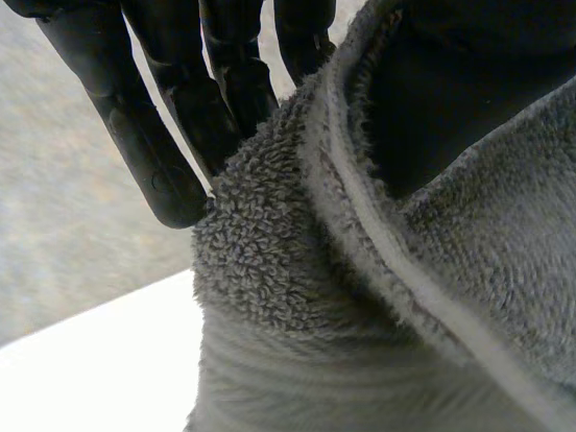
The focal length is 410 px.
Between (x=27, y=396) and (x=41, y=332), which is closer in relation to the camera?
(x=27, y=396)

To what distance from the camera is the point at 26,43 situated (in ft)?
1.647

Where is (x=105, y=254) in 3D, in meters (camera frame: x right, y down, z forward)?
(-0.256, 0.054, 0.575)

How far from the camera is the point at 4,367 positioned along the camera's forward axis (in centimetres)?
49.4

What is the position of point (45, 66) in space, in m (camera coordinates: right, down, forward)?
(-0.303, -0.187, 0.512)

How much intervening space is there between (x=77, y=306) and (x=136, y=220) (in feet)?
0.485

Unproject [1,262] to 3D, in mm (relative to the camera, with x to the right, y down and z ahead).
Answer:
(-381, 62, 543)

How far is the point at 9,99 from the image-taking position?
509 mm

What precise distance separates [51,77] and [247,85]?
487 millimetres

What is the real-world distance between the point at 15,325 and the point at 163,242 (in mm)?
228

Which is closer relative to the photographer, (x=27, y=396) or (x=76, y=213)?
(x=27, y=396)

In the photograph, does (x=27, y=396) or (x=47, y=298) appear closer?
(x=27, y=396)

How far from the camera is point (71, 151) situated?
21.20 inches

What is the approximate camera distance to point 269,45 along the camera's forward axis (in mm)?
580

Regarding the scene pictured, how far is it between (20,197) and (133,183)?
0.141m

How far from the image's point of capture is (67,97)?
52.5cm

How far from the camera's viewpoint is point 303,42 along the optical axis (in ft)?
0.485

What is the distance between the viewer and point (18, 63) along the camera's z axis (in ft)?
1.652

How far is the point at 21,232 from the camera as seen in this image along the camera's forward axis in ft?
1.777

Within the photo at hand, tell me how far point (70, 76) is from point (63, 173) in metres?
0.125

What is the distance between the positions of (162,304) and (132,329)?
0.169 ft
